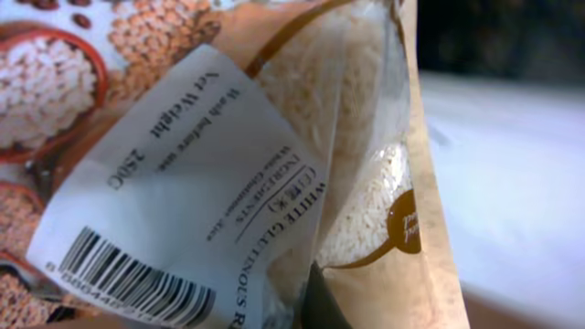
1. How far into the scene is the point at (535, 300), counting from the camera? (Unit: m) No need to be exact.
The point at (535, 300) sits about 0.49 meters away.
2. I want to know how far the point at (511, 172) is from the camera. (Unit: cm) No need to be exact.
Roughly 39 centimeters from the viewpoint.
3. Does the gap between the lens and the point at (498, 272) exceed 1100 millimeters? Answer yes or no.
No
